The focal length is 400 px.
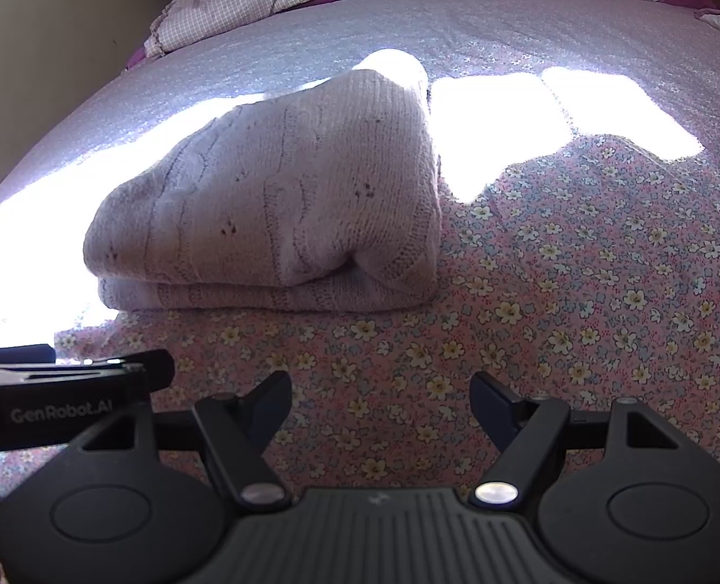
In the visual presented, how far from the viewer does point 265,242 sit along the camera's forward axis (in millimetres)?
164

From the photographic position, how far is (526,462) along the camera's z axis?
0.06 m

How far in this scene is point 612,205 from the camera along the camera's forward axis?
0.661 ft

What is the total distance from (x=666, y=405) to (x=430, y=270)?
120mm

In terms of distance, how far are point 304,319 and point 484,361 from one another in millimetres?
86

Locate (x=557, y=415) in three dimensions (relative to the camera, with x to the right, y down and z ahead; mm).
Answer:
(44, 28, 79)

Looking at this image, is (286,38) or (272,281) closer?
(272,281)

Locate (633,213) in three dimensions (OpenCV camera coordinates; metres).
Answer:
(0.161, -0.046, 0.193)

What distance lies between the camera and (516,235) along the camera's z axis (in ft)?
0.66

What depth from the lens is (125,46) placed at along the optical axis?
6.564ft

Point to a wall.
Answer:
(26, 59)

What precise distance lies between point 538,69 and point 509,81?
54 millimetres

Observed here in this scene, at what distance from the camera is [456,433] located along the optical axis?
0.471ft

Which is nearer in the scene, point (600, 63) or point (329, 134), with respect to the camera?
point (329, 134)

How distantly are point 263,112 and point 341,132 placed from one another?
2.72 inches

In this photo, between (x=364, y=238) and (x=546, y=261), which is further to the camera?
(x=546, y=261)

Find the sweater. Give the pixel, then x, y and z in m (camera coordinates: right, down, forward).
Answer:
(278, 203), at (-0.034, -0.037, 0.163)

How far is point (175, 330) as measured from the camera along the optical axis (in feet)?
0.66

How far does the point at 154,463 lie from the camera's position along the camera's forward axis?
0.06 meters
